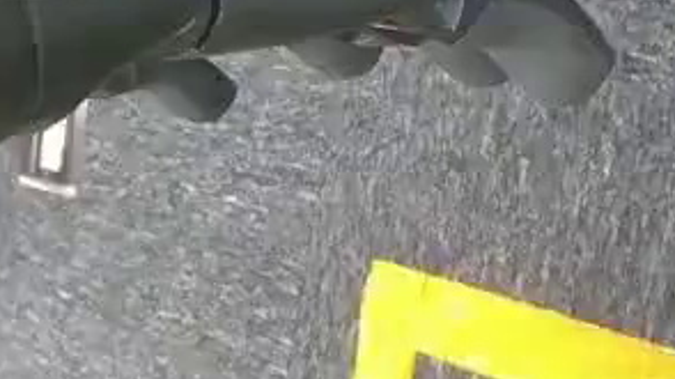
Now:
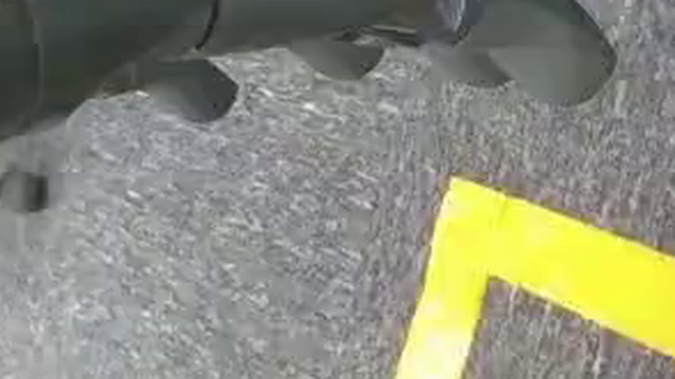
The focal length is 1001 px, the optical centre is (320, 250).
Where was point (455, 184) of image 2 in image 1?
[377, 266]
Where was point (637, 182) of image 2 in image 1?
[546, 253]
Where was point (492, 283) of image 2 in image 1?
[420, 359]
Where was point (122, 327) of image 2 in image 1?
out of view
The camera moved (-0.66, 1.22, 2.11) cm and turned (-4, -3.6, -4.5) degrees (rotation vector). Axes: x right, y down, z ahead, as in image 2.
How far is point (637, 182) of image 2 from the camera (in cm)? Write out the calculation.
Same point in image 1: (546, 253)
Lens distortion: small
With the camera's turn undone = (546, 253) rotated by (4, 3.6, 4.5) degrees = (615, 203)
Disparity in x = 615 - 637 = -22 px
Pixels from centre = 615 - 320 = 295 px
Depth = (focal length * move right - pixels from centre * move ahead) / disparity = (1001 * (-0.66) - 295 * 2.11) / (-22) = (-660.66 - 622.45) / (-22) = -1283.11 / (-22) = 58.3 cm
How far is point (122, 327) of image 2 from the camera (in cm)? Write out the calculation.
Same point in image 1: out of view, so can't triangulate
Depth ≈ 94.8 cm
